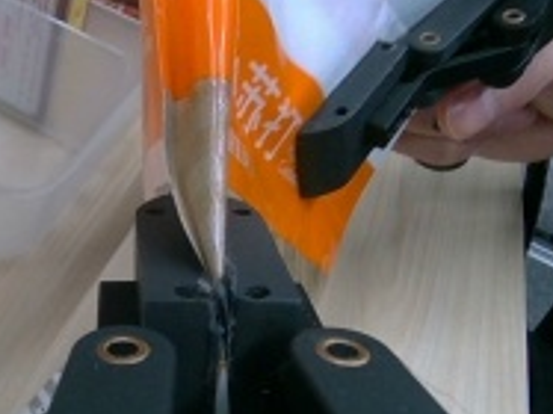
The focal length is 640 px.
How far is pixel [90, 297] from where the picture was taken? Use cm. -> 24.6 centimetres
Estimate depth: the pouch at pixel [205, 104]. Use cm. -> 9.2 centimetres
Out of pixel [518, 54] and pixel [81, 178], which one is the farther away? -> Pixel [81, 178]
